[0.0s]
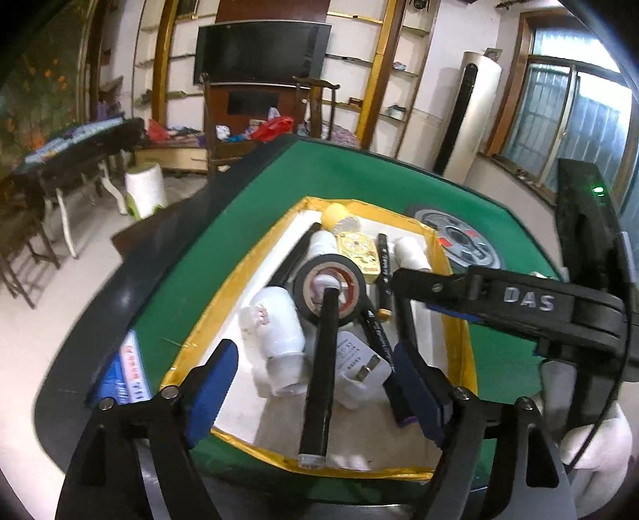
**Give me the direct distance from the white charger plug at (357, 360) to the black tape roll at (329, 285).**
approximately 66 millimetres

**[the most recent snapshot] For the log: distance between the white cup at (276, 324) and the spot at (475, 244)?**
approximately 416 millimetres

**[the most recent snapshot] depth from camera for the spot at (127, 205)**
approximately 1345 millimetres

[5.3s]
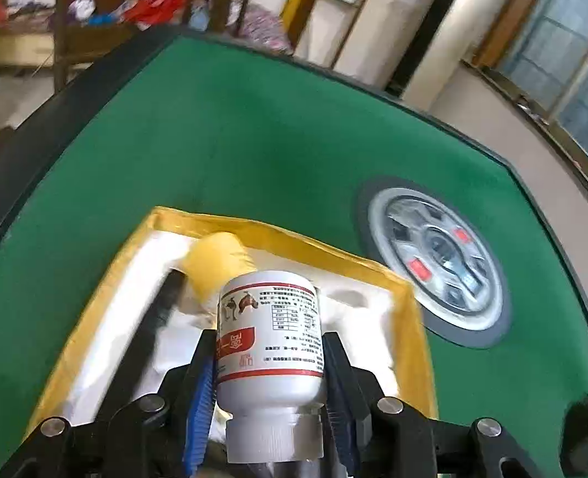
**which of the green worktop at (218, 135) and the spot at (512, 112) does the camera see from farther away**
the spot at (512, 112)

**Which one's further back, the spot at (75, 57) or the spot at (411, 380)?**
the spot at (75, 57)

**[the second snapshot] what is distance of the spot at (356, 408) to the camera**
approximately 75 millimetres

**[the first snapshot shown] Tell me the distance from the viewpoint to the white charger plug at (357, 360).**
approximately 157 millimetres

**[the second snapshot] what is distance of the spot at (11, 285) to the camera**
approximately 160 millimetres

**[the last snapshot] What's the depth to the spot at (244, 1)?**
approximately 1266 millimetres

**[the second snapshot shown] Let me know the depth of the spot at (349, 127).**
approximately 480 millimetres

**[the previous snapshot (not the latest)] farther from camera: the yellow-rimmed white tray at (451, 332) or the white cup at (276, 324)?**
the yellow-rimmed white tray

